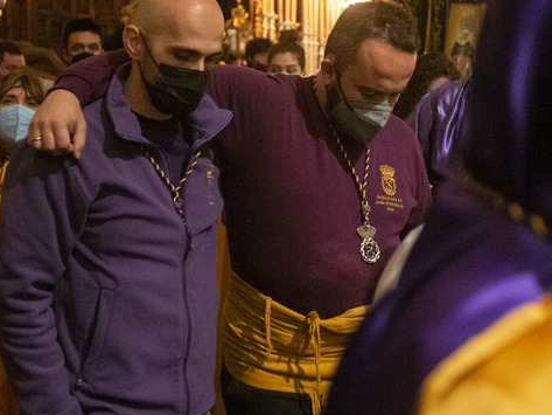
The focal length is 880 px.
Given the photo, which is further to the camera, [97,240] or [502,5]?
[97,240]

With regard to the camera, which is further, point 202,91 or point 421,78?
point 421,78

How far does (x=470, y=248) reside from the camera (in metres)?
0.73

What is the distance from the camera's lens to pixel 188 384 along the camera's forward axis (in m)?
2.57

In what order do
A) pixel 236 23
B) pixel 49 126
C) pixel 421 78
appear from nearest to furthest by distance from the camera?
pixel 49 126 < pixel 421 78 < pixel 236 23

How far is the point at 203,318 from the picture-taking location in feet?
8.64

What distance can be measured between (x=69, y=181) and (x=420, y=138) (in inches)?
104

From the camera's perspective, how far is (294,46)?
22.4ft

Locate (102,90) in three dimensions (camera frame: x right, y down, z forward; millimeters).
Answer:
(-508, -343, 2612)

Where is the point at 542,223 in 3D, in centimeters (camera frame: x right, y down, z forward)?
(22, 1, 71)

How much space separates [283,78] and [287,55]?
3643mm

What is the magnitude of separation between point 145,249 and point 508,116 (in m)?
1.87

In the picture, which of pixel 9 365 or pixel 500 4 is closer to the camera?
pixel 500 4

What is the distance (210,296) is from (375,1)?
1055 millimetres

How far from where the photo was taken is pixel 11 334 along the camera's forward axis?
93.0 inches

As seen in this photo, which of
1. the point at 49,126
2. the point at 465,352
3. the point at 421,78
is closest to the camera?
the point at 465,352

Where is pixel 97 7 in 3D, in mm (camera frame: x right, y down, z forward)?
(-2290, -2567, 11379)

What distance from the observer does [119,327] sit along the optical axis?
96.3 inches

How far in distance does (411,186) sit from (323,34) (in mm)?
6938

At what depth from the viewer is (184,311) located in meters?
2.56

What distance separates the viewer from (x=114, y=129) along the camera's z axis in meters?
2.49

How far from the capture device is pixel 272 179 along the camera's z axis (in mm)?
2790

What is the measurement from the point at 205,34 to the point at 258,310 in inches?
34.0
